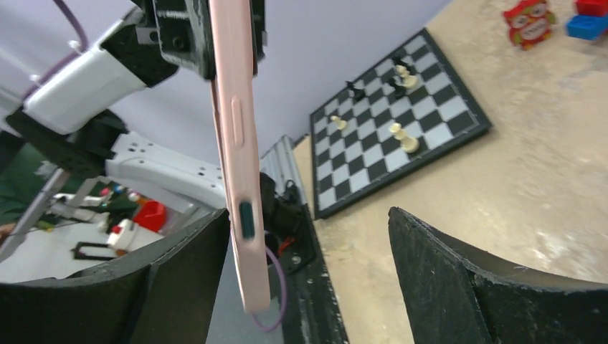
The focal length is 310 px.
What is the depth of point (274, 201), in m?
0.549
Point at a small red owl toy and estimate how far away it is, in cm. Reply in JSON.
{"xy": [530, 18], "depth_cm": 41.6}
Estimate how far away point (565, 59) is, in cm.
40.5
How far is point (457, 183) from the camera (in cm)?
42.3
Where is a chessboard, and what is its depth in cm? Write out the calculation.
Pixel: (361, 160)
Edge pixels: (313, 177), (459, 78)
Size in the image = sqrt((459 - 313)^2 + (177 - 78)^2) = 176 px
Real size: about 30.7 cm
Depth = focal length * real size / size in the image = 310 * 30.7 / 176 = 54.1 cm
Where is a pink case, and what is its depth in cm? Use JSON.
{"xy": [239, 89], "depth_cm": 10.9}
